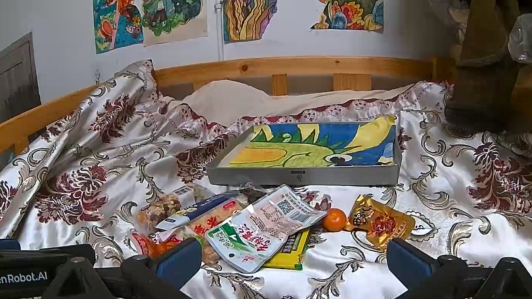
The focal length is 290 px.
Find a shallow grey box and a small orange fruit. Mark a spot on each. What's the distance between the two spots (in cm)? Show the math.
Shallow grey box: at (344, 174), depth ≈ 44.1 cm
Small orange fruit: at (334, 221), depth ≈ 38.1 cm
Offset across the image ≈ 6.7 cm
Depth offset = 44.1 − 38.1 = 6.0 cm
Straight-line distance = √(offset across the image² + depth offset²) = √(6.7² + 6.0²) = 9.0 cm
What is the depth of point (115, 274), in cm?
7.5
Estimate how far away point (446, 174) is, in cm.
45.8
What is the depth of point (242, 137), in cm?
65.9
